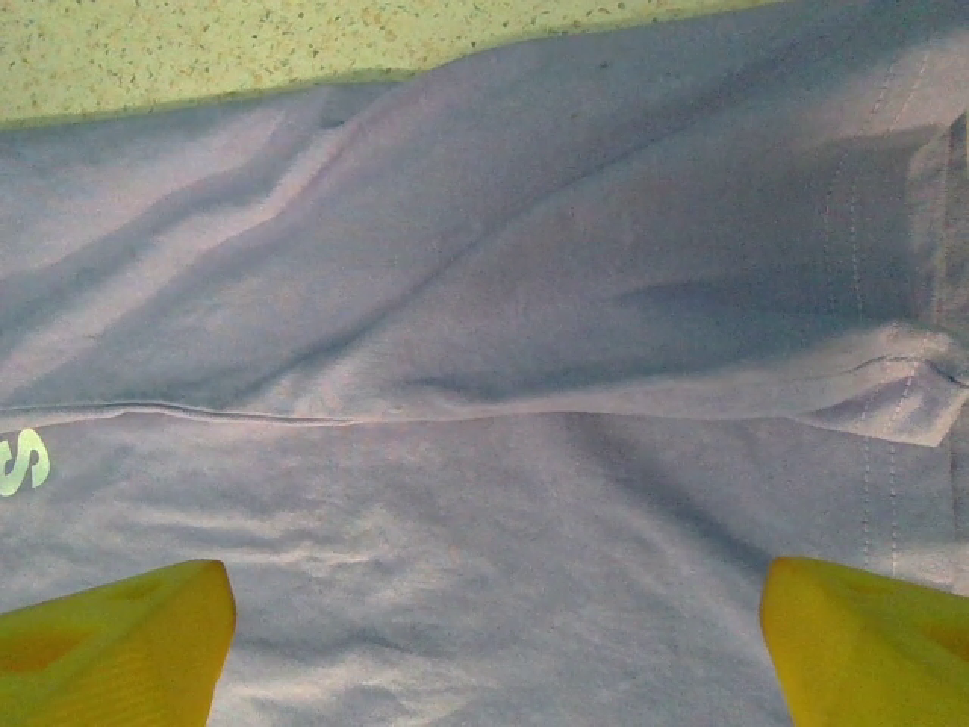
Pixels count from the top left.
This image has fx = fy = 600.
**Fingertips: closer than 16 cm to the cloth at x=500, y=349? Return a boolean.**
true

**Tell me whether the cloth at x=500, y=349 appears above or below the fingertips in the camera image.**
above

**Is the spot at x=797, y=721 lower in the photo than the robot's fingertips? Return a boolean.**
true

